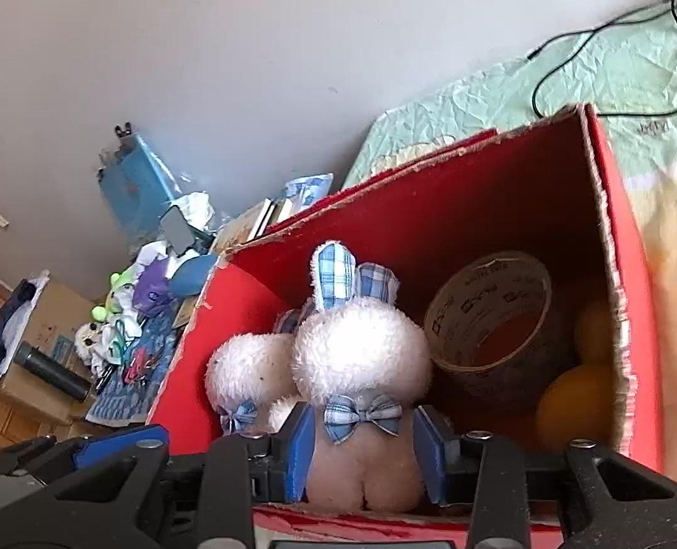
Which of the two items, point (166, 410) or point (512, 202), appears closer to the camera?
point (512, 202)

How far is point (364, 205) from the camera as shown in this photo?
0.29 meters

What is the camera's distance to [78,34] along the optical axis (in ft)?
2.30

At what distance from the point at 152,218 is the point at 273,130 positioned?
1.083 ft

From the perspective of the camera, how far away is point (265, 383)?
28.4 cm

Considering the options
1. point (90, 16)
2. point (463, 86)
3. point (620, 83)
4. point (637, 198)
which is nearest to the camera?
point (637, 198)

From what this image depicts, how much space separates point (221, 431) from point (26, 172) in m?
1.21

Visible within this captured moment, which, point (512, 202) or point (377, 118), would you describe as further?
point (377, 118)

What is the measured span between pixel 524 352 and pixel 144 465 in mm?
190

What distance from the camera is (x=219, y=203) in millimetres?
968

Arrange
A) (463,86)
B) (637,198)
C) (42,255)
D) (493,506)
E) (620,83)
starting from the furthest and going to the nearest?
(42,255)
(463,86)
(620,83)
(637,198)
(493,506)

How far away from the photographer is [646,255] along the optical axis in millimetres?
257

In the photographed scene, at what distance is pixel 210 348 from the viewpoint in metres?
0.34

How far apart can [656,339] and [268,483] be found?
0.22m

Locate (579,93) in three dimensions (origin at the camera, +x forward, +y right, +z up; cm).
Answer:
(40.4, 23.6, 18.3)

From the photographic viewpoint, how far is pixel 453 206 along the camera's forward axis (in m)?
0.27

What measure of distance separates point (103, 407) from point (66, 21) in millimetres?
742

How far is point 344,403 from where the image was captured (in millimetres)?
233

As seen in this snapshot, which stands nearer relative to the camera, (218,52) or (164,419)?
(164,419)

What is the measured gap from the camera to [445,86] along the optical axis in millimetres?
610

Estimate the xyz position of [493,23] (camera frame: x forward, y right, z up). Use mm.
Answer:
(514, 190, 320)

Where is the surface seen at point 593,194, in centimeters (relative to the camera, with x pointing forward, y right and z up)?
(22.6, 13.6, 4.5)

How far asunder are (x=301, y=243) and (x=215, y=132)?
0.57 m
